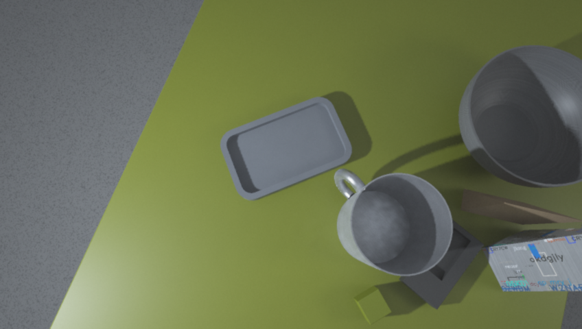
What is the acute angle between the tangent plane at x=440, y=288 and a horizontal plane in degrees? 0
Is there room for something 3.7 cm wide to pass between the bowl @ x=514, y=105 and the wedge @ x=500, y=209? nope
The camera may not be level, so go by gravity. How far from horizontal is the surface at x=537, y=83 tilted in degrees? 53
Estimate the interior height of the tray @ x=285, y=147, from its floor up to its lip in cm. 0.8
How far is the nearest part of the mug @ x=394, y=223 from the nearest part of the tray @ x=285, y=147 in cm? 2.2
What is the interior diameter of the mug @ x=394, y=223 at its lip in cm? 8.2
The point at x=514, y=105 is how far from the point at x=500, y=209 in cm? 14.9
